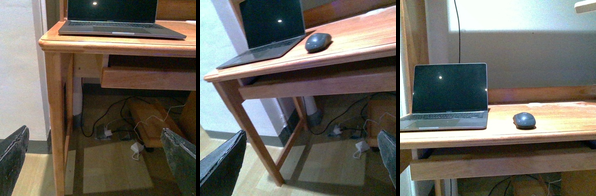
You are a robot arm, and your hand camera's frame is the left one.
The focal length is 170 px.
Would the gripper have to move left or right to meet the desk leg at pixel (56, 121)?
left
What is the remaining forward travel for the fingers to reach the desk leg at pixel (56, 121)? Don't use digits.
thirty centimetres
